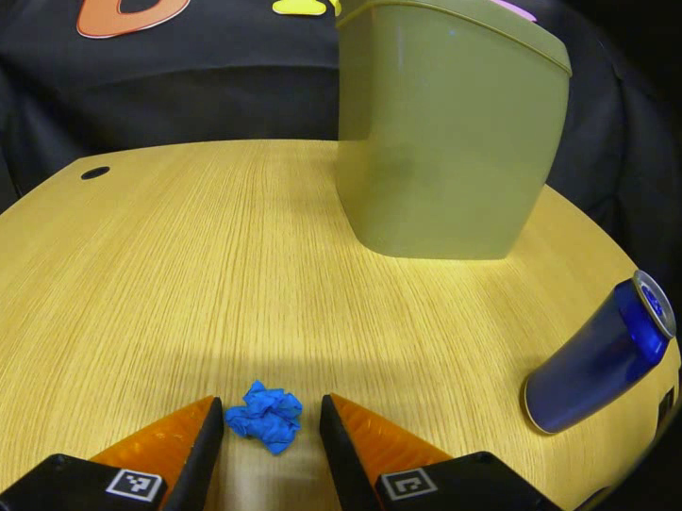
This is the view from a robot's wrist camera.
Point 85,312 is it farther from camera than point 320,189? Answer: No
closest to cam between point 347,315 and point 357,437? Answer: Point 357,437
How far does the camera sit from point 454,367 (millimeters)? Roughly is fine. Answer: Around 160 millimeters
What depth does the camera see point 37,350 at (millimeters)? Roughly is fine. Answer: Around 105 millimeters
